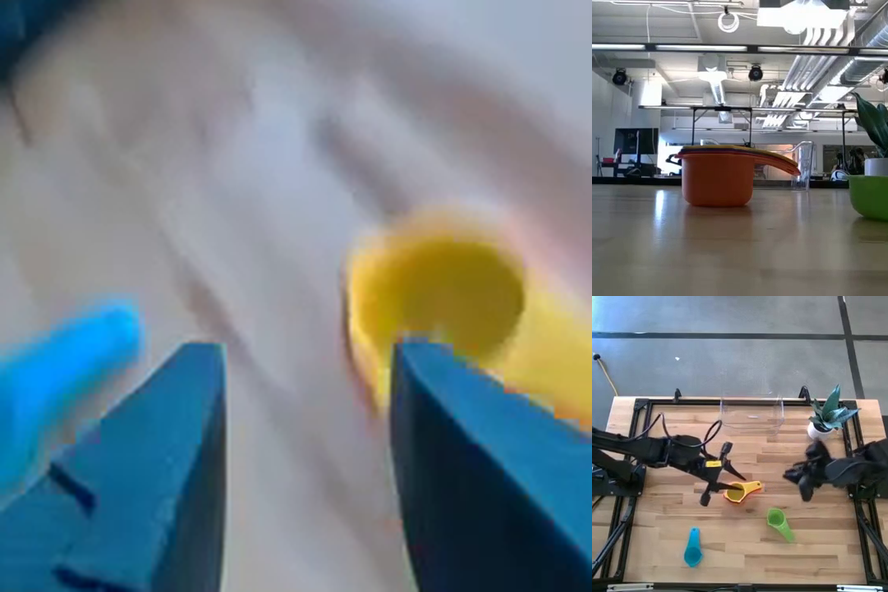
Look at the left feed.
Input: Is the point at (524, 530) located more distant from the camera compared to the yellow cup at (517, 344)?
Output: no
Input: Could you estimate how far the point at (590, 259) is from the camera?
Output: 43.9 cm
Input: Tell me how far into the scene the point at (275, 366) sits, measured from the camera.
Output: 49.3 cm
Input: which of the point at (227, 190) and the point at (561, 240) does the camera see from farther away
Output: the point at (227, 190)
Input: Work out how far the yellow cup at (517, 344) is from the point at (275, 366).
Output: 15.2 cm
Input: Pick the farther one: the point at (423, 35) or the point at (353, 455).
Output: the point at (423, 35)
Input: How much distance lies between the point at (423, 35) and the point at (524, 530), point to point?
Output: 48.0 cm
